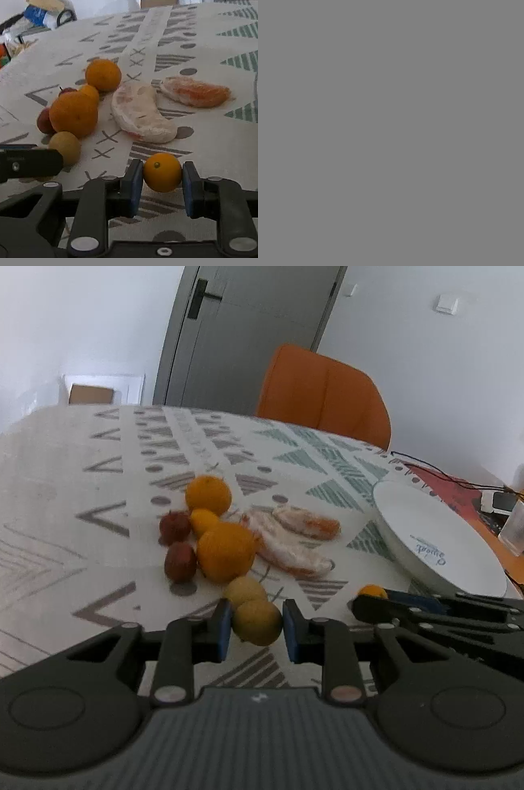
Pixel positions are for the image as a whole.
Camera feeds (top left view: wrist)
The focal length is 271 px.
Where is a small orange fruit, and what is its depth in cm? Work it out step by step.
Location: (162, 171)
Opposite edges: (162, 152), (162, 192)
Apparent size = 192 - 152 = 40 px
Actual size: about 2.0 cm
Distance = focal length * actual size / apparent size = 271 * 2.0 / 40 = 13.6 cm
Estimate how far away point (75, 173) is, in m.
0.200
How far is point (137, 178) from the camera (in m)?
0.111
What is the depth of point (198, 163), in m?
0.189
